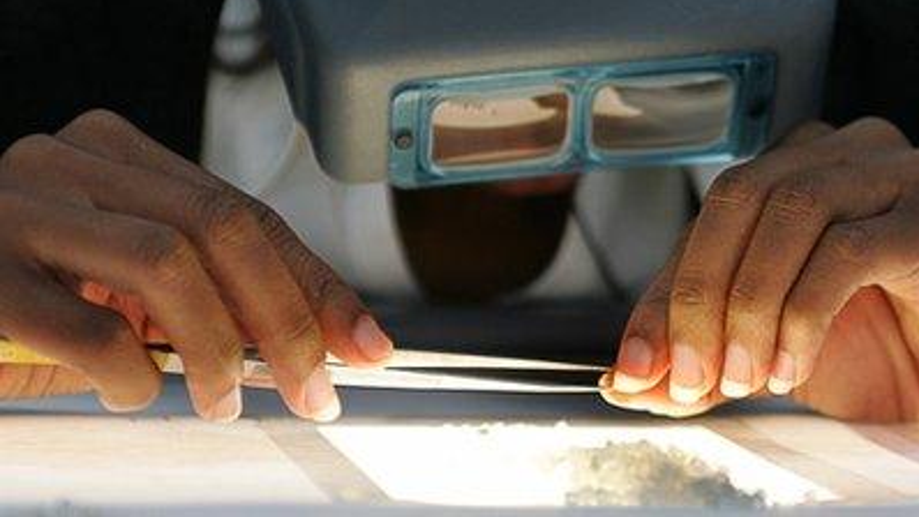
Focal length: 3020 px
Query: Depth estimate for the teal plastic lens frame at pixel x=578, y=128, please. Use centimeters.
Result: 75.3 cm from the camera.
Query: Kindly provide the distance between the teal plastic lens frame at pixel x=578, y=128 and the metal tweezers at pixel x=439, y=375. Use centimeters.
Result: 7.1 cm
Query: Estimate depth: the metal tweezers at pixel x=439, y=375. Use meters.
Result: It's about 0.758 m away.
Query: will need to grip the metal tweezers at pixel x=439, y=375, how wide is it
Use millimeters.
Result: Close to 9 mm.
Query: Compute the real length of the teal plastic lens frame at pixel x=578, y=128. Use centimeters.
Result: It comes to about 9.6 cm.
